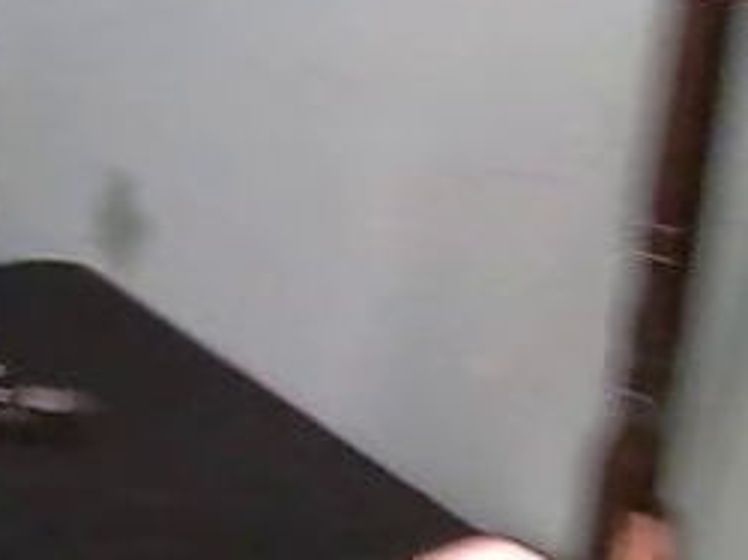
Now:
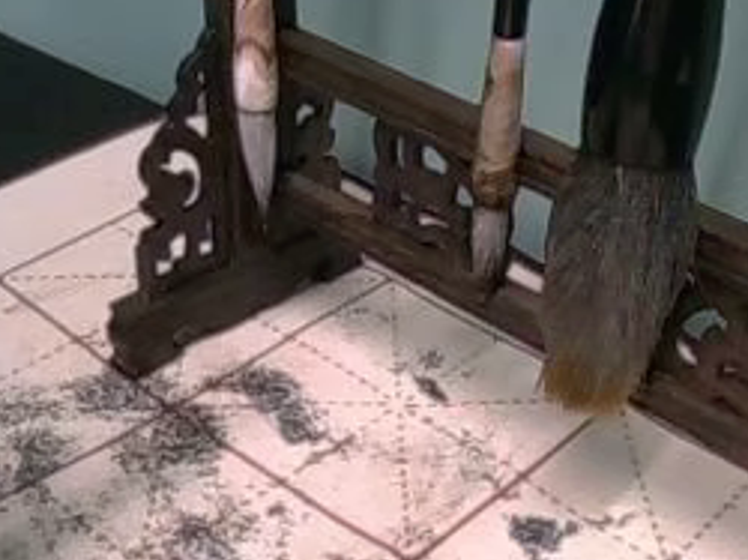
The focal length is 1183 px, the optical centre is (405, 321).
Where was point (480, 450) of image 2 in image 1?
out of view
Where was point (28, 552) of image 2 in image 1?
out of view
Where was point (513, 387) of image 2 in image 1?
out of view
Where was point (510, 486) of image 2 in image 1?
out of view
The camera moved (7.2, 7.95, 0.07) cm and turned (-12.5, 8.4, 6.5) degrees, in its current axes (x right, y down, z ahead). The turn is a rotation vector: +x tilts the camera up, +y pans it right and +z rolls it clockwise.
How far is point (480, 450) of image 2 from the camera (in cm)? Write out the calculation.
Same point in image 1: out of view, so can't triangulate
Depth by eye: about 34.9 cm
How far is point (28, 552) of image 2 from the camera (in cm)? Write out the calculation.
Same point in image 1: out of view, so can't triangulate
Depth by eye: about 31.1 cm
